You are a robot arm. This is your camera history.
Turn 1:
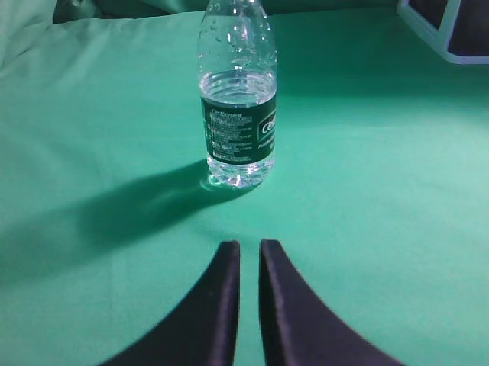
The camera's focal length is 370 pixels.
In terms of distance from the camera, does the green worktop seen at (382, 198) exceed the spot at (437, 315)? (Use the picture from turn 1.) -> yes
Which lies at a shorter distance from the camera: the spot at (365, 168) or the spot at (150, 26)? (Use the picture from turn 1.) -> the spot at (365, 168)
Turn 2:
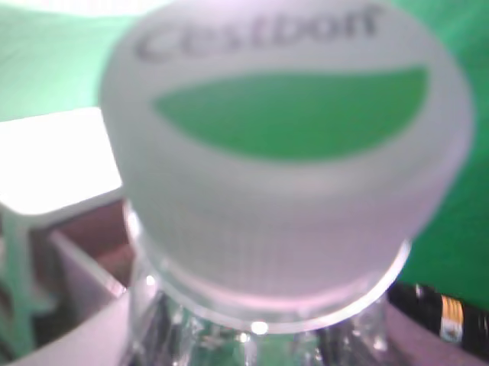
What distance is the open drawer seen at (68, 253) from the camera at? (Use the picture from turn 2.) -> 14.7in
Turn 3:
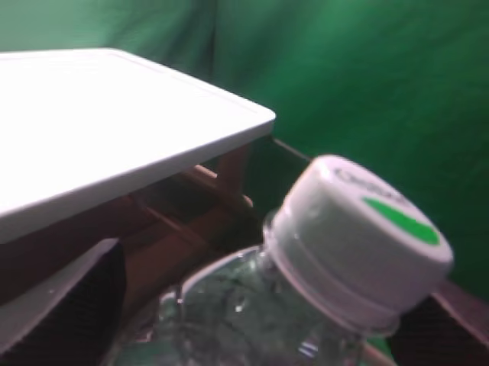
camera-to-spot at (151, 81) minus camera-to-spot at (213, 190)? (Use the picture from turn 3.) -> 2.7in
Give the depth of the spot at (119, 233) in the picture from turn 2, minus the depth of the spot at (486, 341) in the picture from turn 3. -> 13.8in
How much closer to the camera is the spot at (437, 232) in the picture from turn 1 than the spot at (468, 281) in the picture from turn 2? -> 14.3in
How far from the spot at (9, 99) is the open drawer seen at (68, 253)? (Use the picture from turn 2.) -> 10.3in
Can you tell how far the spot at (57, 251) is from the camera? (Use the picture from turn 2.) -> 14.4in
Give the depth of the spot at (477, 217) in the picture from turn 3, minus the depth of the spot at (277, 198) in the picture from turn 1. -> 5.3in
